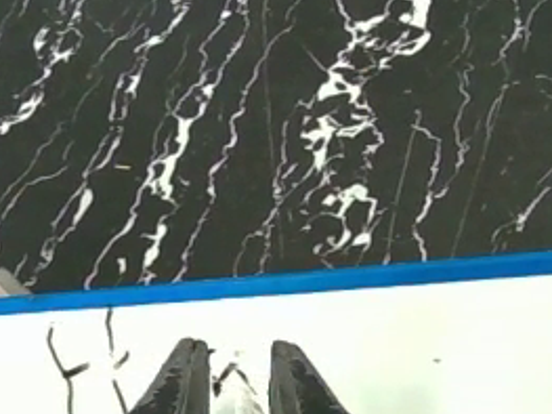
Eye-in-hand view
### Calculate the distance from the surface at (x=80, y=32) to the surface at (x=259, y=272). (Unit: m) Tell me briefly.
It's about 0.293 m.

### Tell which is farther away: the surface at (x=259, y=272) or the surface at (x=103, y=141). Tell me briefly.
It would be the surface at (x=103, y=141).

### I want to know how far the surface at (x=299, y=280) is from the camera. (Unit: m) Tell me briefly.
Depth: 0.238 m.

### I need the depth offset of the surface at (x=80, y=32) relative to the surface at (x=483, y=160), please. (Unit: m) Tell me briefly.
Looks like 0.213 m.

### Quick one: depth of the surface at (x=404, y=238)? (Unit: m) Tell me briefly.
It's about 0.417 m away.

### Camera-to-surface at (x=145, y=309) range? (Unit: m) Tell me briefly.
Around 0.253 m.

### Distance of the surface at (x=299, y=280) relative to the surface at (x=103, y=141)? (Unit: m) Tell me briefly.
That's roughly 0.343 m.

